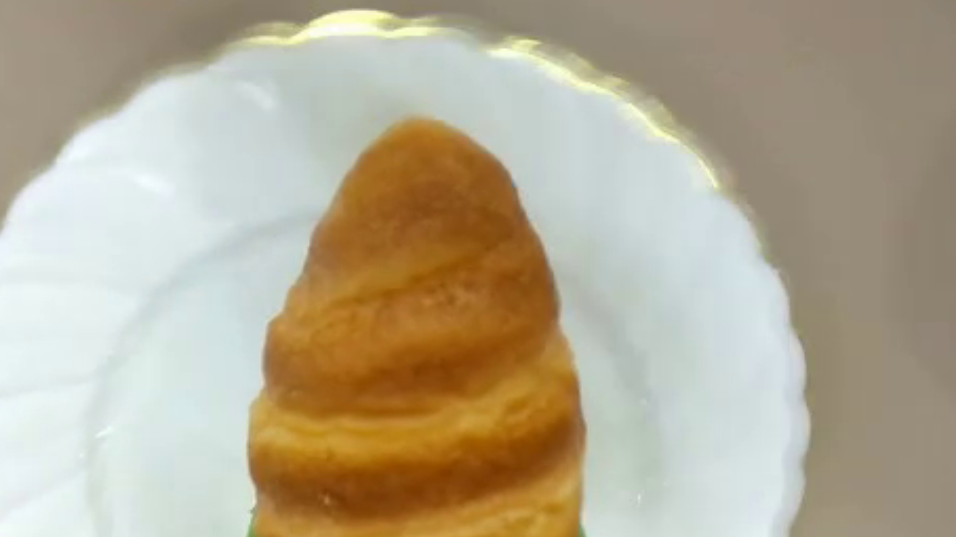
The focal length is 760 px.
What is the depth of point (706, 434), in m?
0.174
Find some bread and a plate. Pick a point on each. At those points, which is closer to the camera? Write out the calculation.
Bread: pixel (417, 451), depth ~ 10.3 cm
Plate: pixel (83, 428), depth ~ 17.8 cm
Depths: 10.3 < 17.8
Answer: bread
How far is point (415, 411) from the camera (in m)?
0.104
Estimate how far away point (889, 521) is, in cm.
19.6
